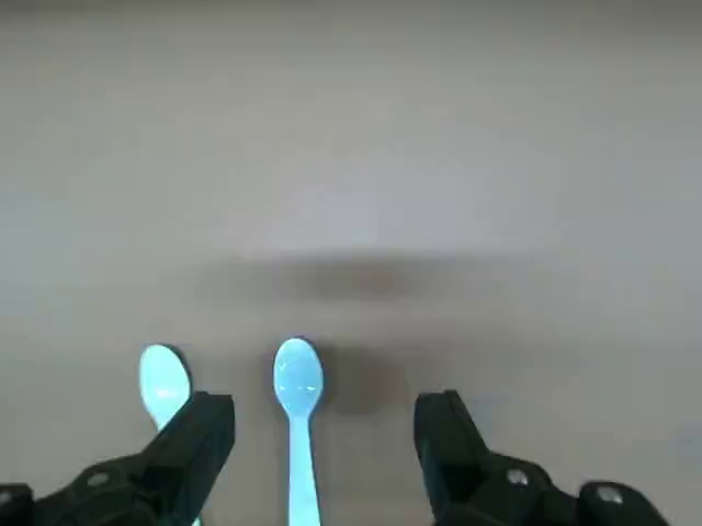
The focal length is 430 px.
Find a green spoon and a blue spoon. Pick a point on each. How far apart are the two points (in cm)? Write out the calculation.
Green spoon: pixel (162, 378), depth ≈ 28.6 cm
Blue spoon: pixel (296, 380), depth ≈ 28.4 cm
Gap in the image plane ≈ 9.1 cm
Depth gap = 28.6 − 28.4 = 0.2 cm
Distance = √(gap in the image plane² + depth gap²) = √(9.1² + 0.2²) = 9.1 cm
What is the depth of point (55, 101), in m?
0.28
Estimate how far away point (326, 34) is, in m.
0.27
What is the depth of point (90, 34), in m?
0.28
